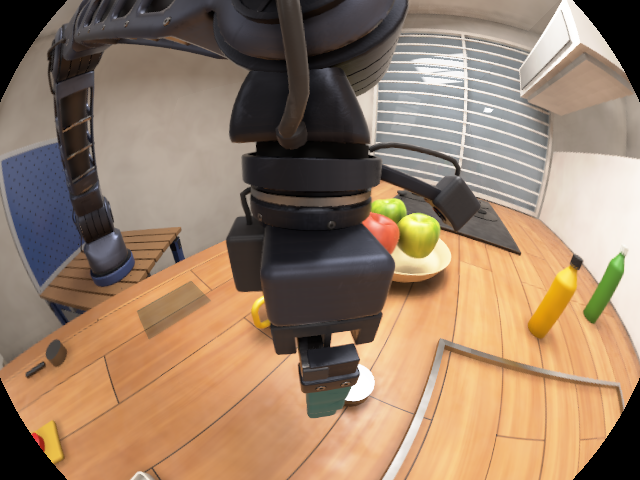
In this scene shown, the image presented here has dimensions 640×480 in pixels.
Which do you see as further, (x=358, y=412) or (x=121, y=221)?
(x=121, y=221)

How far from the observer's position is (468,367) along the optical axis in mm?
247

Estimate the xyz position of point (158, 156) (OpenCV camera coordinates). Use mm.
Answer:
(-1580, -817, 1513)

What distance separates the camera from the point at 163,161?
1.577m

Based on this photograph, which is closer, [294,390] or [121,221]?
[294,390]

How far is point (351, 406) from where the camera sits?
0.716ft

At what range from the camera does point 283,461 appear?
0.144 metres

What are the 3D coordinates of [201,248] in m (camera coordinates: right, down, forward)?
(-1.437, 0.103, 2.269)

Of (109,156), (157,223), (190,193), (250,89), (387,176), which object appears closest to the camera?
(250,89)

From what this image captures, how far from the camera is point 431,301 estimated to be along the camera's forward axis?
405mm

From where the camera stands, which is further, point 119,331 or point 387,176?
point 119,331

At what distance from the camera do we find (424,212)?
91.0cm

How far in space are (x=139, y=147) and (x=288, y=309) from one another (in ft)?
7.432

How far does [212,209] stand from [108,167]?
1.337m

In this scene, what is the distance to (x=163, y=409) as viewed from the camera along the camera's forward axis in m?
0.168

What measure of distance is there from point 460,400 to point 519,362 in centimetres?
17.3

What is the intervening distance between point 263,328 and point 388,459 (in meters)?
0.274

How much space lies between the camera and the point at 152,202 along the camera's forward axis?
160.7cm

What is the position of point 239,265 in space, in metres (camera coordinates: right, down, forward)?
(-0.042, 0.013, 0.103)

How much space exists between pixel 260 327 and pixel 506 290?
2.051ft

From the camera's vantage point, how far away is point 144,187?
4.883ft

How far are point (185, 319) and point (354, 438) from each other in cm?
35.7

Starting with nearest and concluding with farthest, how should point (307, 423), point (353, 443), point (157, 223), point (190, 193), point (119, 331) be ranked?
point (353, 443) → point (307, 423) → point (119, 331) → point (157, 223) → point (190, 193)
